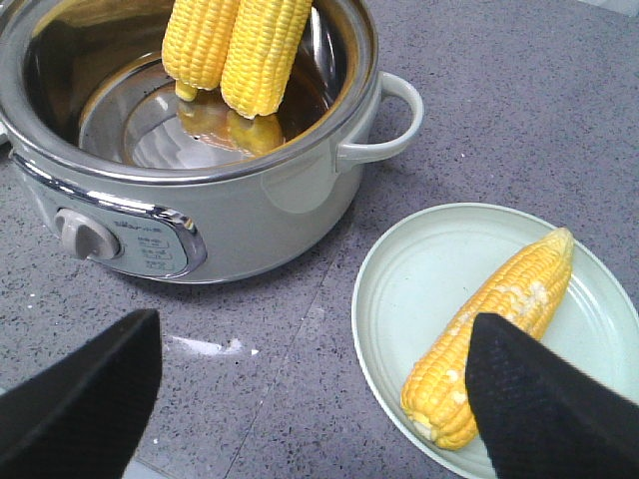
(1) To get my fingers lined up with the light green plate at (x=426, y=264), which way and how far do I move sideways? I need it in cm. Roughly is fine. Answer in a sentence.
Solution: Seen from the wrist camera, the light green plate at (x=426, y=264) is offset from the fingertips by 8 cm right.
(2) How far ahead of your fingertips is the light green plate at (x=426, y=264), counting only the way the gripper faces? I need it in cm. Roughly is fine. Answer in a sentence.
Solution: The approach-axis offset between the TCP and the light green plate at (x=426, y=264) is 24 cm.
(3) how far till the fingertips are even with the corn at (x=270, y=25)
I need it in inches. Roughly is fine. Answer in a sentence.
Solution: Depth-wise, along the approach, the corn at (x=270, y=25) lies in front of the fingers by 10 in.
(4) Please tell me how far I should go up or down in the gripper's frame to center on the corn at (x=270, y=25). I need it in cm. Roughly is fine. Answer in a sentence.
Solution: The up/down move of the end effector in its own frame that lines it up with the corn at (x=270, y=25) is 8 cm up.
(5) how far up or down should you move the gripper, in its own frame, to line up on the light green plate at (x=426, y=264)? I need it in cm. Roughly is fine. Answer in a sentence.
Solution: The TCP, moving up or down in the gripper's frame to center on the light green plate at (x=426, y=264), needs to go 9 cm down.
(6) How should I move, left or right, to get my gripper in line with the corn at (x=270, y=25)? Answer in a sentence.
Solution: For alignment with the corn at (x=270, y=25), the direction of travel is left.
